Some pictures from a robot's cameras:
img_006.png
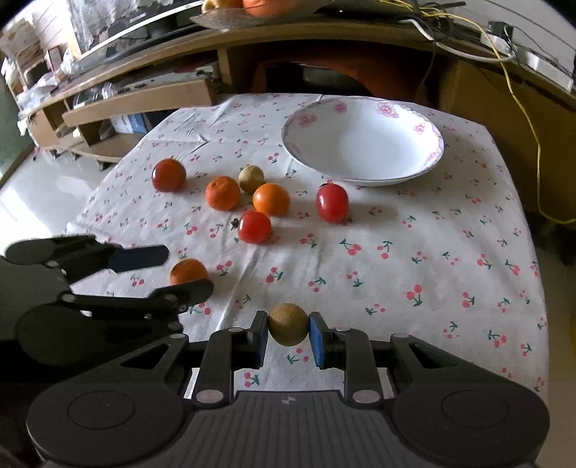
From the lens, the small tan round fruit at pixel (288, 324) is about 13 centimetres away.
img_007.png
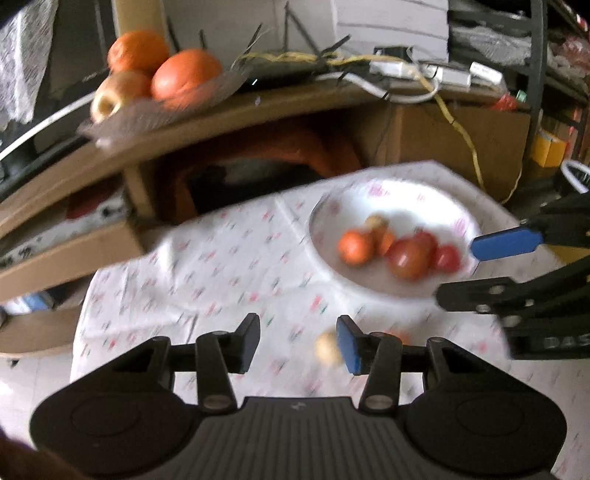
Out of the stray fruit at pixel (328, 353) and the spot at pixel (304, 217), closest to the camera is the stray fruit at pixel (328, 353).
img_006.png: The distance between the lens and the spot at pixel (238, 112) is 39 centimetres.
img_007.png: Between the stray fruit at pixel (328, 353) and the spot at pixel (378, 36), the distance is 77 centimetres.
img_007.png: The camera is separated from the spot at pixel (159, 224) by 35 centimetres.
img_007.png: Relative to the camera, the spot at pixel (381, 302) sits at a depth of 24 centimetres.
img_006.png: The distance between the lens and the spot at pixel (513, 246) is 19 centimetres.
